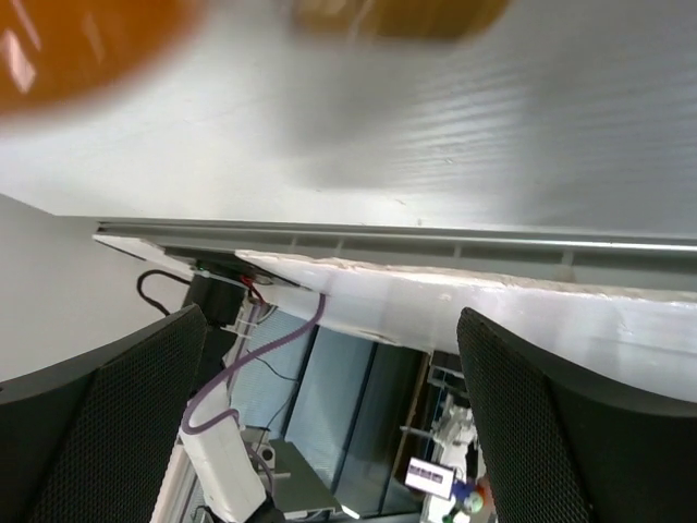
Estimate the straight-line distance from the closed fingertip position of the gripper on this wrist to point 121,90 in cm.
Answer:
10.9

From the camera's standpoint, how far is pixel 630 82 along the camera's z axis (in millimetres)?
80

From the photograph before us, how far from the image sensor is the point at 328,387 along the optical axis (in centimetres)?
401.0

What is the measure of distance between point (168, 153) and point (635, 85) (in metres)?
0.184

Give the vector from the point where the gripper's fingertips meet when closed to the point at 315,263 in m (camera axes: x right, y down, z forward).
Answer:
(-0.019, -0.020, 0.168)

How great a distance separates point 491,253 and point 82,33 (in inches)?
7.05

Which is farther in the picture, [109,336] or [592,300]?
[109,336]

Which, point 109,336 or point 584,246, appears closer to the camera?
point 584,246

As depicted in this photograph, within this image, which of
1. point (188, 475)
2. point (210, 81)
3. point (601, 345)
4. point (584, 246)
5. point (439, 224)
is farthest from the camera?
point (188, 475)

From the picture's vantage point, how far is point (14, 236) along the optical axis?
2.009 feet

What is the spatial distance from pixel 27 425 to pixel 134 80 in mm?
114

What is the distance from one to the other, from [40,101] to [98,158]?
0.060 metres

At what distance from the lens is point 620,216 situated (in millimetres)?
128

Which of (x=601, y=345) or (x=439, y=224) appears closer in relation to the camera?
(x=439, y=224)

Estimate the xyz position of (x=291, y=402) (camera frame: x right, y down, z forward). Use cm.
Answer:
(-51.4, 120.1, 381.0)

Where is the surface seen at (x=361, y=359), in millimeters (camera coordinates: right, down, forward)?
(121, 895, 4215)

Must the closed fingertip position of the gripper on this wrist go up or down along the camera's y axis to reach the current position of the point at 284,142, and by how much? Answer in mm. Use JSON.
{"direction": "up", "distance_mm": 61}

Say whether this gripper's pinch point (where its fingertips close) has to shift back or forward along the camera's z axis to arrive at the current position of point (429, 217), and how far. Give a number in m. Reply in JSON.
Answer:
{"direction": "forward", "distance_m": 0.027}

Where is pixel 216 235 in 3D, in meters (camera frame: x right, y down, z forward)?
(-0.120, -0.029, 0.386)

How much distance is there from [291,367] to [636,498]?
12.713 ft

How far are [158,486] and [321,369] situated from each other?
3.952m

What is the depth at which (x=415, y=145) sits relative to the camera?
12.6cm

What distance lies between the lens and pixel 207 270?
47.8 cm

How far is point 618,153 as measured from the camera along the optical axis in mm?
100

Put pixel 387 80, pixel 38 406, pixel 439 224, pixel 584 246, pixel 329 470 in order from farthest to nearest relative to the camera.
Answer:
pixel 329 470 > pixel 439 224 > pixel 584 246 > pixel 387 80 > pixel 38 406

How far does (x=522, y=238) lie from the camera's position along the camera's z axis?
0.168 meters

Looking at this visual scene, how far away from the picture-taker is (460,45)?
84 millimetres
